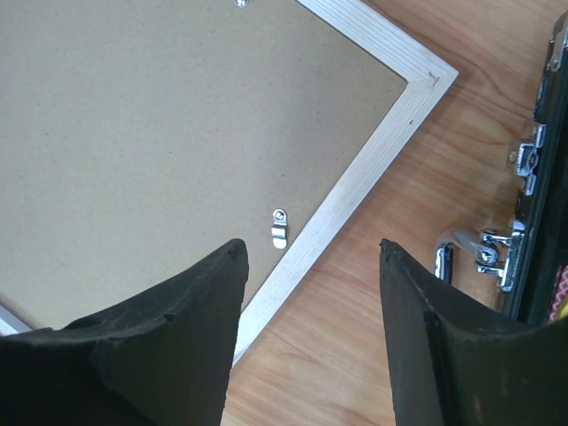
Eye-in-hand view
> To push the brown backing board at x=155, y=113 off the nearer of the photo's left and right edges, which side of it do I poke, right or left?
right
> If the brown backing board at x=155, y=113 is the target, which direction of camera turn would correct the aim, left or right?
left
